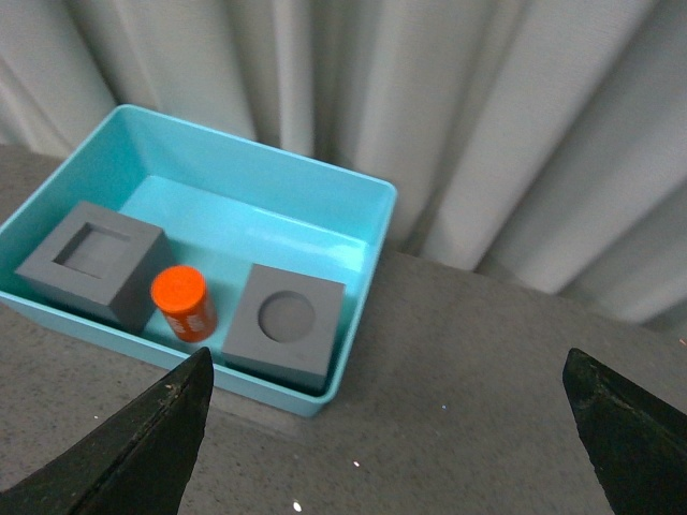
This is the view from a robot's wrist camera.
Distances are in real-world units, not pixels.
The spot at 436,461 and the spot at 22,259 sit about 43 centimetres from each other.
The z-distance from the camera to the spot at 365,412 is 42 centimetres.
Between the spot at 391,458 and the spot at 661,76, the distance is 38 centimetres.
